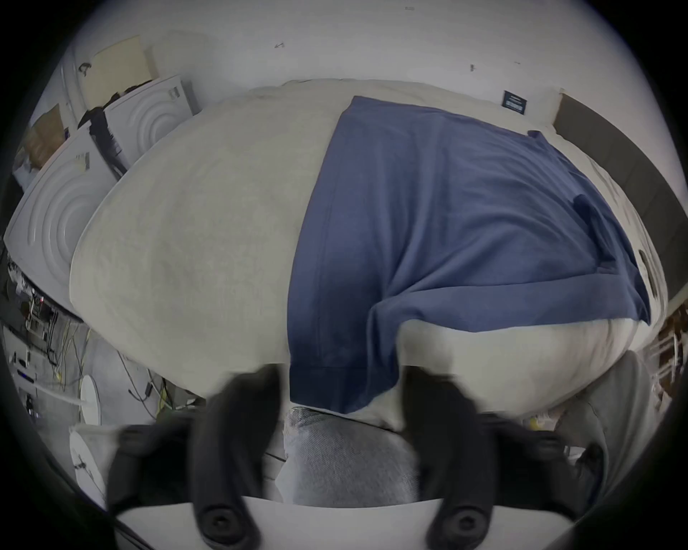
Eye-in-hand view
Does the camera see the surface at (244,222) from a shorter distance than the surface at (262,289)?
no
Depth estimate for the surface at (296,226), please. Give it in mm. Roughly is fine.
about 154 millimetres
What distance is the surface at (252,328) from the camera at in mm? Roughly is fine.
about 118 millimetres
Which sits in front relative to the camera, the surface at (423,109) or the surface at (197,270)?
the surface at (197,270)
